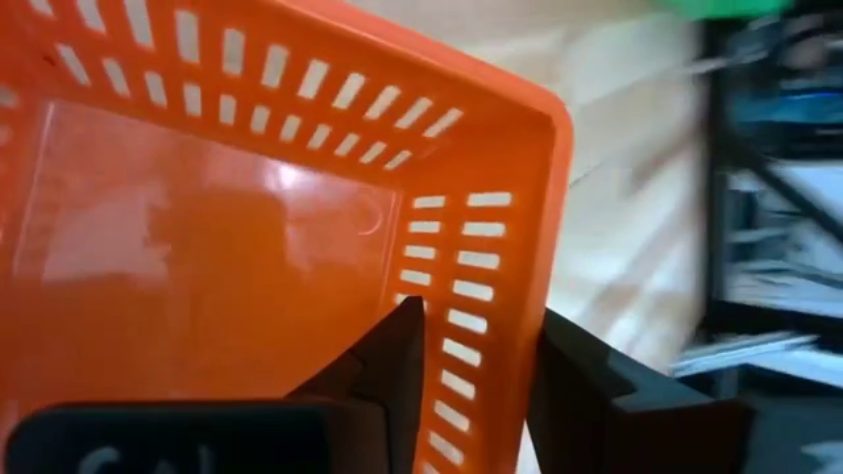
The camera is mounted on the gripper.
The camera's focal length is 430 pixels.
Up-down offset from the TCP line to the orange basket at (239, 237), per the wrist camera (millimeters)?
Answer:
Up by 11 mm.
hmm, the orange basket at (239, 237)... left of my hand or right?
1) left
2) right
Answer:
1
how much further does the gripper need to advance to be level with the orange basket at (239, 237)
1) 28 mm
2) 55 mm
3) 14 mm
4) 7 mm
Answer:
1
